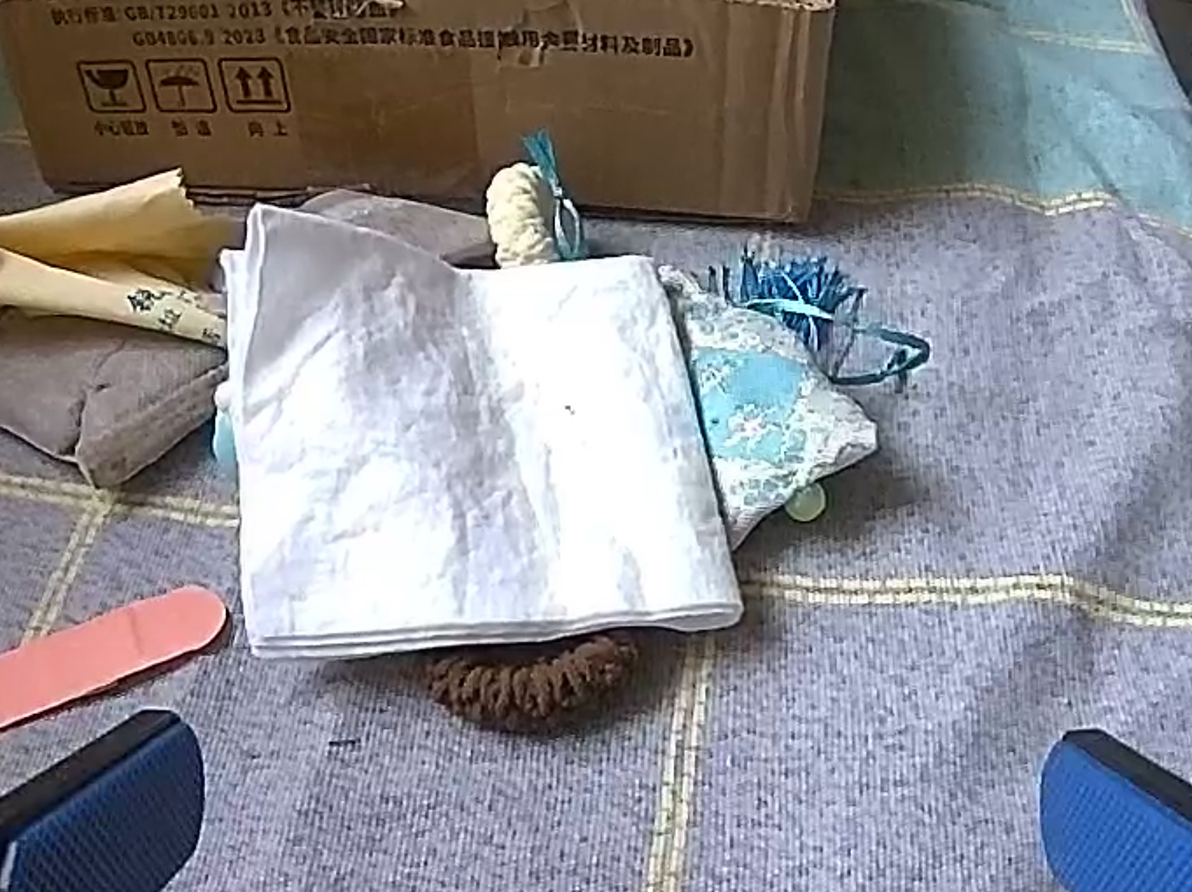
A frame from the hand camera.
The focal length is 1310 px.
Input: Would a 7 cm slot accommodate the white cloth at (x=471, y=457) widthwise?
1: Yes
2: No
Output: 2
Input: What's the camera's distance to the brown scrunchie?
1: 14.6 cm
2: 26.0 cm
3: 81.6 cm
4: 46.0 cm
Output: 2
